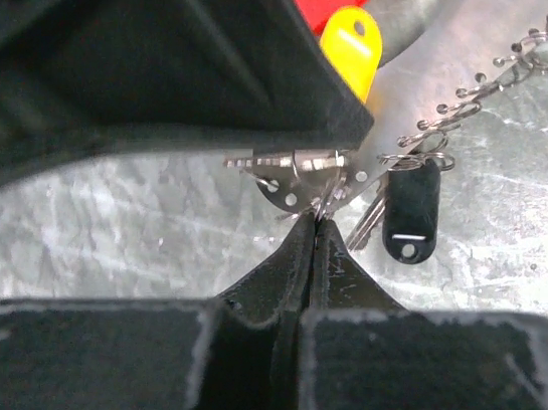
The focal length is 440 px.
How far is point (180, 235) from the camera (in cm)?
20.3
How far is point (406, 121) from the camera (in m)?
0.168
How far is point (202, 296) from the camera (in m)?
0.201
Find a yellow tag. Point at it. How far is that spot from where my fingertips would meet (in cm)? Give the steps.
Where the fingertips would meet: at (319, 226), depth ≈ 14.9 cm
Yellow tag: at (352, 42), depth ≈ 14.6 cm
Forward = object depth - fingertip depth = 14.6 - 14.9 = -0.3 cm
Right of the fingertips ≈ 1.1 cm
Down from the fingertips ≈ -6.2 cm
Total distance = sqrt(forward^2 + right^2 + down^2) = sqrt((-0.3)^2 + 1.1^2 + (-6.2)^2) = 6.3 cm
